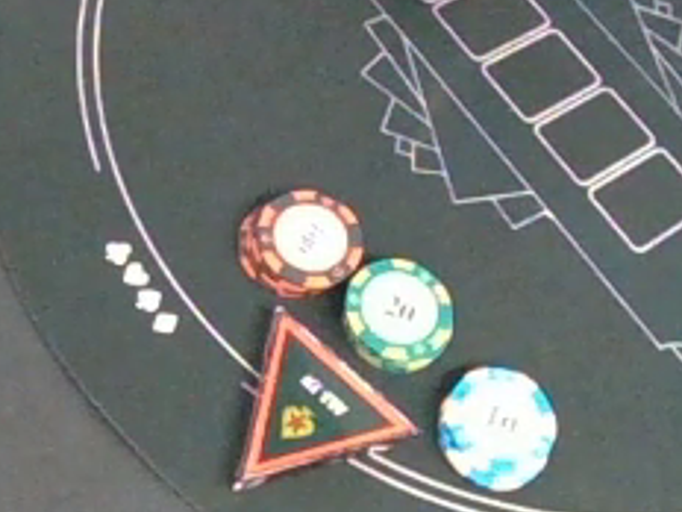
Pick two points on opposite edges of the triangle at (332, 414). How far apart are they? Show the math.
True size ~ 5.7 cm
Endpoints: (257, 398), (414, 433)
Apparent size = sqrt((414 - 257)**2 + (433 - 398)**2) = 161 px
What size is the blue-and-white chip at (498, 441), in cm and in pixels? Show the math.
True size ~ 4.3 cm
Endpoints: (498, 369), (498, 489)
Apparent size = 489 - 369 = 120 px
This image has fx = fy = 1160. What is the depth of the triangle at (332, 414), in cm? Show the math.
Depth = focal length * true size / apparent size = 1160 * 5.7 / 161 = 41.1 cm
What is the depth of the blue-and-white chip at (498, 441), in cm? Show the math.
Depth = focal length * true size / apparent size = 1160 * 4.3 / 120 = 41.6 cm
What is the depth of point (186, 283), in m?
0.430
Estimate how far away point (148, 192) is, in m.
0.445
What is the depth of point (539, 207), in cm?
46.8
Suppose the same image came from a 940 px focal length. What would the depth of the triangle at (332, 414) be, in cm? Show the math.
Depth = focal length * true size / apparent size = 940 * 5.7 / 161 = 33.3 cm
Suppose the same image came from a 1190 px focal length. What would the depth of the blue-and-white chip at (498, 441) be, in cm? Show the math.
Depth = focal length * true size / apparent size = 1190 * 4.3 / 120 = 42.6 cm
